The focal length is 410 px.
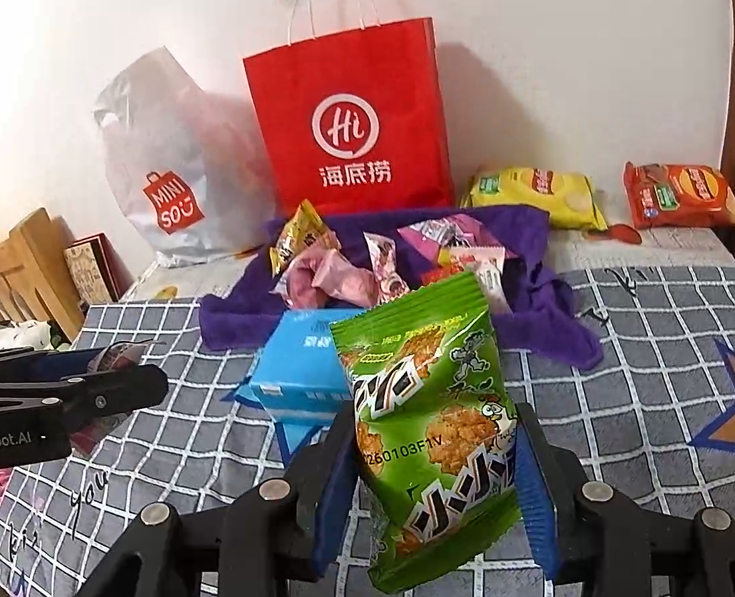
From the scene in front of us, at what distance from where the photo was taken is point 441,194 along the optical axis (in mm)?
502

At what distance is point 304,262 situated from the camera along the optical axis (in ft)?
1.397

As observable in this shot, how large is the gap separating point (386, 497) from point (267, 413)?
278 millimetres

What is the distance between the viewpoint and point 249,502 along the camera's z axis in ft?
0.242

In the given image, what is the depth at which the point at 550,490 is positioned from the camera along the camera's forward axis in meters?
0.069

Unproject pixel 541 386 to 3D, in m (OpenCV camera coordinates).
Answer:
(0.140, 0.072, 0.306)

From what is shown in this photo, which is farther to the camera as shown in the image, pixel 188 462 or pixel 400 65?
pixel 400 65

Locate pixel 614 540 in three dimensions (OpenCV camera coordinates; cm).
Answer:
(4.1, 4.3, 5.3)

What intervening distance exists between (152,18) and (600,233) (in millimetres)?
785

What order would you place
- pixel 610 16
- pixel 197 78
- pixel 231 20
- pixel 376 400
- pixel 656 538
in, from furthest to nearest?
pixel 197 78, pixel 231 20, pixel 610 16, pixel 376 400, pixel 656 538

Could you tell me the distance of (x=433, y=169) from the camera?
480mm

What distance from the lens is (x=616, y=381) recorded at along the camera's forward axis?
11.14 inches

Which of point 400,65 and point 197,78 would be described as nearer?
point 400,65

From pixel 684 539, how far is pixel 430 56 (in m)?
0.467

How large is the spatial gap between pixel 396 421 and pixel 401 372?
0.49 inches

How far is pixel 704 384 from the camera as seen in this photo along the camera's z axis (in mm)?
254

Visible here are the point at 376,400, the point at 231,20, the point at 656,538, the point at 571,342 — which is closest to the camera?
the point at 656,538

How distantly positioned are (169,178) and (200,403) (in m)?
0.320

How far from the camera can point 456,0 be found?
0.438 m

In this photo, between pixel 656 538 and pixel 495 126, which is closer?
pixel 656 538

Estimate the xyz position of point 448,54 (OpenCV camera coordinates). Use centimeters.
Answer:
(9.9, -34.0, 48.9)

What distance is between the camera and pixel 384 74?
41.9 centimetres

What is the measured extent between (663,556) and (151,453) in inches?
15.71
